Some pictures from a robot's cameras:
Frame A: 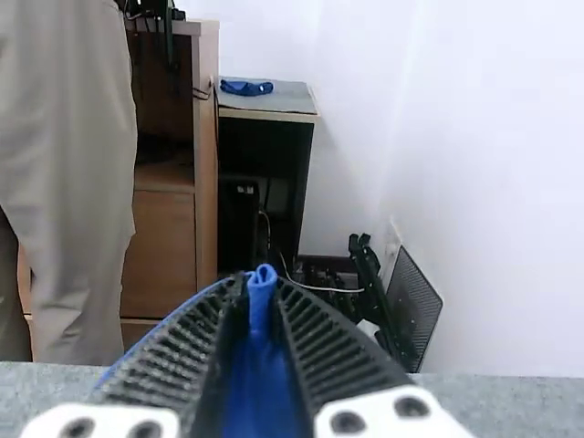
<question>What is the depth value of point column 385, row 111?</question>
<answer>1159 millimeters.</answer>
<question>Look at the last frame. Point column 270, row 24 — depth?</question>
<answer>1223 millimeters.</answer>
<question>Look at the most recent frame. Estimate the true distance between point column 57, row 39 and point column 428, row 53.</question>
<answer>782 millimeters.</answer>
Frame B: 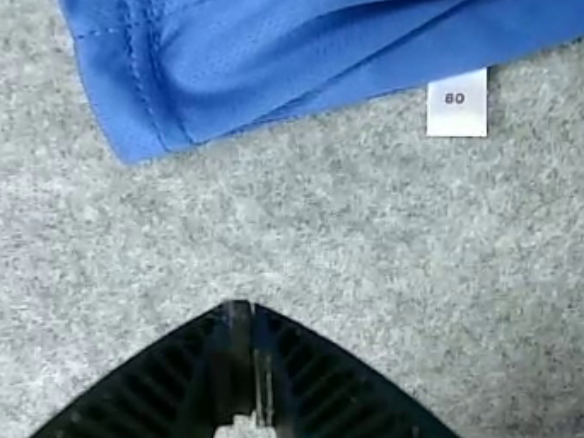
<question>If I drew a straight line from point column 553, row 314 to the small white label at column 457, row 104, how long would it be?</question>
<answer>64 millimeters.</answer>
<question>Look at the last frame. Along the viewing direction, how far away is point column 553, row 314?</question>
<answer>210 millimeters.</answer>
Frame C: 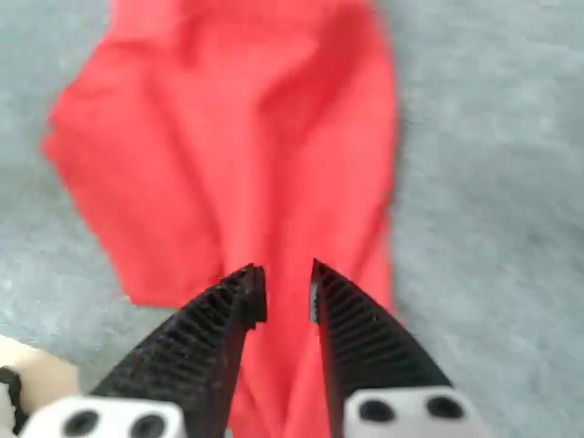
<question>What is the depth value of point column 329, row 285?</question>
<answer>124 millimeters.</answer>
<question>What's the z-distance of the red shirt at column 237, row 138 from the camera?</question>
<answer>232 millimeters.</answer>
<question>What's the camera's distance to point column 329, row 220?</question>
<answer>232 millimeters.</answer>
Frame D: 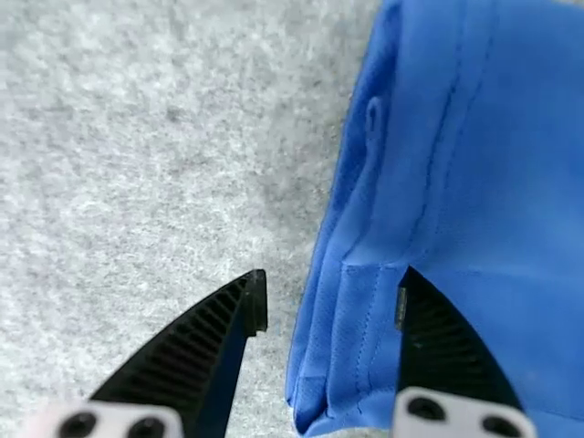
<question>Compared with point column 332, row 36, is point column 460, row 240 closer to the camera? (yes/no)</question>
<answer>No.</answer>
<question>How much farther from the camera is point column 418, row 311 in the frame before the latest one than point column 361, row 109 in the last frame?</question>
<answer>127 millimeters.</answer>
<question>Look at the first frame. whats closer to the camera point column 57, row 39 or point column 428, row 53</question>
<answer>Point column 57, row 39.</answer>
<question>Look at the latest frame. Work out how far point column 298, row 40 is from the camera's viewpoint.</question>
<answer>92 millimeters.</answer>
